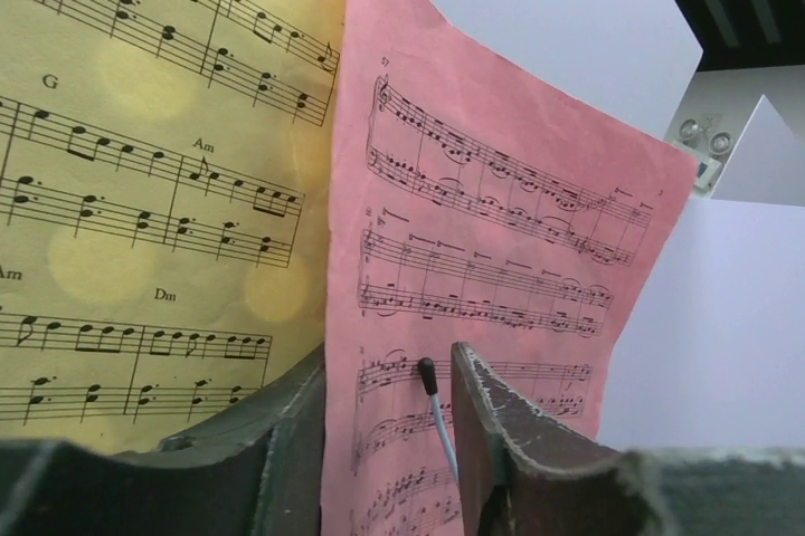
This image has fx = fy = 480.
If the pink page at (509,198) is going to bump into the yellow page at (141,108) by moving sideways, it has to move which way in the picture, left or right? Left
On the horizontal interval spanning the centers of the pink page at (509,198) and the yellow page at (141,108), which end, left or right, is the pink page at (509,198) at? Right
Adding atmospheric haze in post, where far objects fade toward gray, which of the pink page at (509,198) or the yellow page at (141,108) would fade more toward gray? The pink page
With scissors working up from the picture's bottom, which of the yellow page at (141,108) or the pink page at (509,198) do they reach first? The pink page
